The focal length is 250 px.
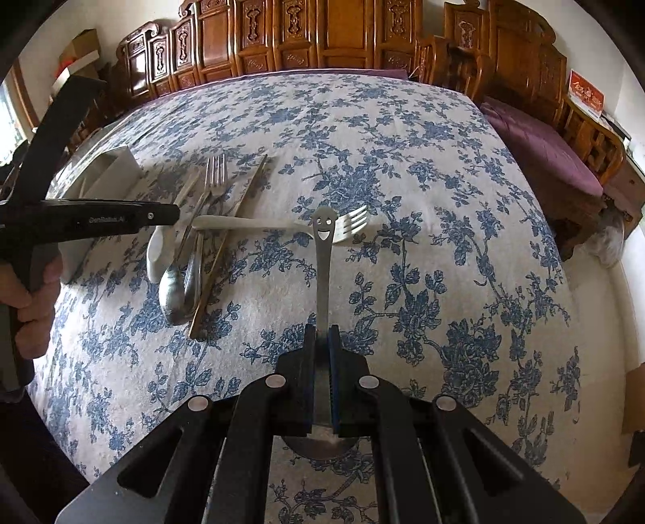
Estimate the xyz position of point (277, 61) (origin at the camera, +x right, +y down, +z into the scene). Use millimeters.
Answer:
(-218, -1056, 893)

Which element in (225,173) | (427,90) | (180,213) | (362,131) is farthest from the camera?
(427,90)

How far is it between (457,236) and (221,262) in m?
0.195

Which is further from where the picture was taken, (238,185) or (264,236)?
(238,185)

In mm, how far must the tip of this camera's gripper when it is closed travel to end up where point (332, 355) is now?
32

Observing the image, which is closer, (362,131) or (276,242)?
(276,242)

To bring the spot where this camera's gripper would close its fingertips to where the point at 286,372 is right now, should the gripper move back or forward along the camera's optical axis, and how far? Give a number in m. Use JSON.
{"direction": "back", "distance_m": 0.042}

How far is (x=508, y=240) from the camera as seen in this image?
7.16 inches

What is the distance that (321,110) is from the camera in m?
0.326

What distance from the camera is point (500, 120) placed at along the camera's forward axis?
501 mm

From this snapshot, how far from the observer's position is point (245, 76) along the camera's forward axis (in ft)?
2.980

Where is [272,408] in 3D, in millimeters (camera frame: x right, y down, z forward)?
(-16, 44, 70)

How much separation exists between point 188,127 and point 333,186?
34.0 centimetres

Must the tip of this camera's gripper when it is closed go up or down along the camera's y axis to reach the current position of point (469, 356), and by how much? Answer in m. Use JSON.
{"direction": "down", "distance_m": 0.019}

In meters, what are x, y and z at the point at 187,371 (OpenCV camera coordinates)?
(-0.091, 0.067, 0.141)

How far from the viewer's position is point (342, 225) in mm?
190

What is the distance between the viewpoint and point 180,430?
5.3cm

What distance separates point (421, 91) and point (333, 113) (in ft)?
0.838

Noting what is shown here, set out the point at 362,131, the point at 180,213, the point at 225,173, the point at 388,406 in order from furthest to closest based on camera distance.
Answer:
the point at 362,131 → the point at 225,173 → the point at 180,213 → the point at 388,406

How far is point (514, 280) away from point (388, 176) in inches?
6.13

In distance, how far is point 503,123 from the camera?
0.494 metres

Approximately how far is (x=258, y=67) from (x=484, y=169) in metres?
1.276

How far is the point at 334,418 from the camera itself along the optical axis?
0.226 ft

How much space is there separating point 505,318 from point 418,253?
86 mm

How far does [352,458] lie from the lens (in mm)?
111

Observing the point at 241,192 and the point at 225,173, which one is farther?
the point at 225,173

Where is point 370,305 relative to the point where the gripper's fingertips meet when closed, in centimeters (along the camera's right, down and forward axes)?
(3.1, -1.5, 3.1)
